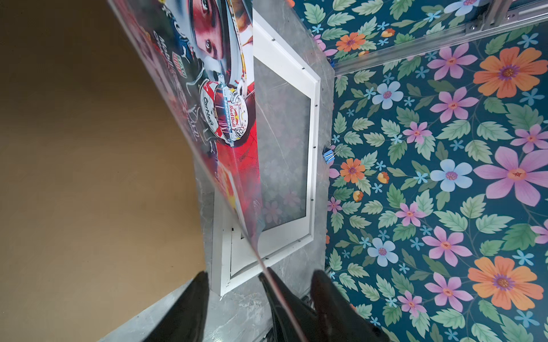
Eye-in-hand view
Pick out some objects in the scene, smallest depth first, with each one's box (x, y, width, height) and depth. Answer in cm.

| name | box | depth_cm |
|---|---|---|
| brown backing board | [0, 0, 205, 341] | 19.4 |
| white picture frame | [211, 10, 110, 286] | 32.0 |

